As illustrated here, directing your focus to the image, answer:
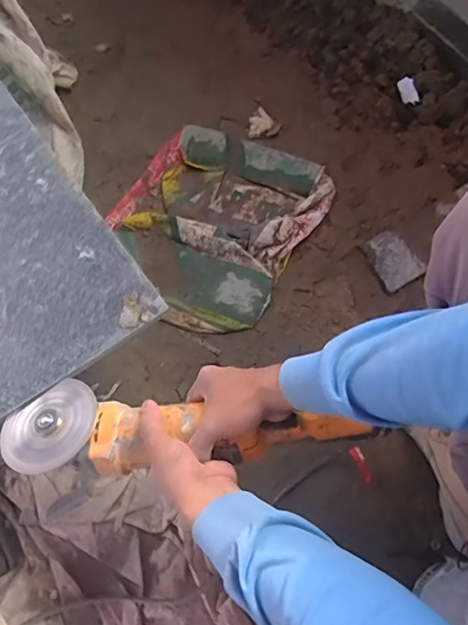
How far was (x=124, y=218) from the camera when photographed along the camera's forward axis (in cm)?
88.1

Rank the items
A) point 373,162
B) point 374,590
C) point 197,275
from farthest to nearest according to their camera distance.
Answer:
point 373,162 > point 197,275 > point 374,590

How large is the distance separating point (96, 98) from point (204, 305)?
527 millimetres

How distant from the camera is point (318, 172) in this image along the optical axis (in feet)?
2.941

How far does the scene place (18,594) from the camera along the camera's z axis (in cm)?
63.3

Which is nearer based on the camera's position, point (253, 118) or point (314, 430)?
point (314, 430)

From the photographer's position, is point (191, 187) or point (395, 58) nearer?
point (191, 187)

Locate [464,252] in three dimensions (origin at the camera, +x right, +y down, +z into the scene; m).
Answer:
(0.171, -0.045, 0.355)

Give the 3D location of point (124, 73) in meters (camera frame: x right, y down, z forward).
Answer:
(-0.236, -0.516, 1.034)

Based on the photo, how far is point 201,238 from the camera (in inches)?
33.17

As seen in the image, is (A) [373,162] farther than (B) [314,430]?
Yes

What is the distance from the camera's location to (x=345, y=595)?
31.7 cm

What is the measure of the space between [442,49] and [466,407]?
940 mm

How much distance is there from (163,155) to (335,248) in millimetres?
376

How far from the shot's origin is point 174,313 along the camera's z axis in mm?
795

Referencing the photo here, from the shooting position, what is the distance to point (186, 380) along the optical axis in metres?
0.760

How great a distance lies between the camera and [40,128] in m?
0.964

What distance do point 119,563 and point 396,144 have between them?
2.943ft

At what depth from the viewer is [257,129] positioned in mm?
961

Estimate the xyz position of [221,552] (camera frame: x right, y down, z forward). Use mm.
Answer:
(-10, 188, 375)

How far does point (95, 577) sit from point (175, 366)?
0.311m

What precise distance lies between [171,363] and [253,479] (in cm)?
21.9

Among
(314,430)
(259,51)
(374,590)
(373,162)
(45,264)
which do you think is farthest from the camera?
(259,51)
